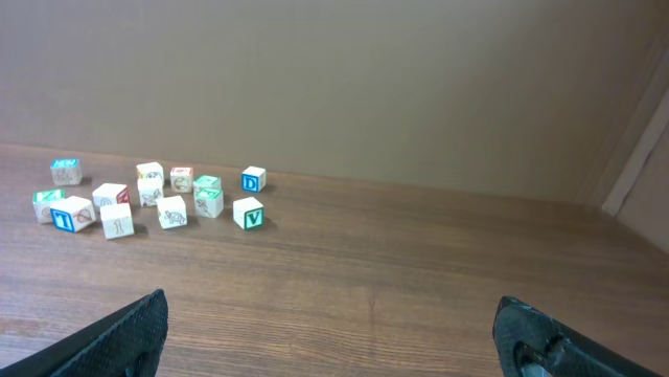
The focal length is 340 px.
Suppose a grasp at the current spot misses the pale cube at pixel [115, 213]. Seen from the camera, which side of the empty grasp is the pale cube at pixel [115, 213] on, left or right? left
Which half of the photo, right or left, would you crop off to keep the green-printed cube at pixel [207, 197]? right
